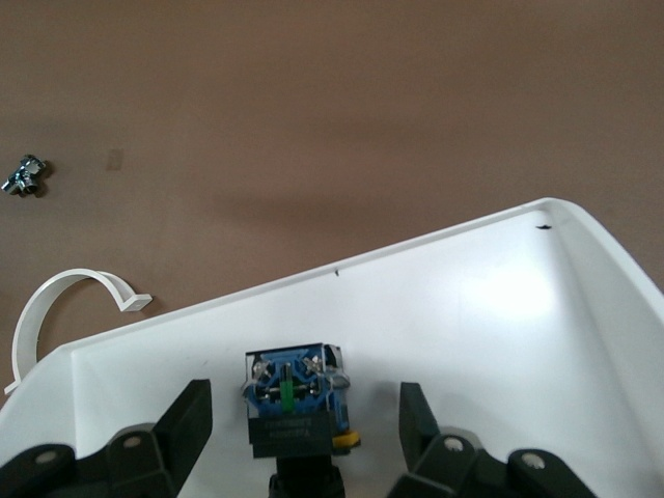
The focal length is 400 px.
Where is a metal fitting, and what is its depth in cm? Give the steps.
Location: (22, 182)
Opposite edges: (16, 170), (38, 187)
Apparent size = sqrt((38 - 16)^2 + (187 - 170)^2) = 28 px
Actual size: about 3.6 cm
Depth = focal length * actual size / apparent size = 400 * 3.6 / 28 = 51.4 cm
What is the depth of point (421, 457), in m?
0.12
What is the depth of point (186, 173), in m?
0.47
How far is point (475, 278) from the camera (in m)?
0.17
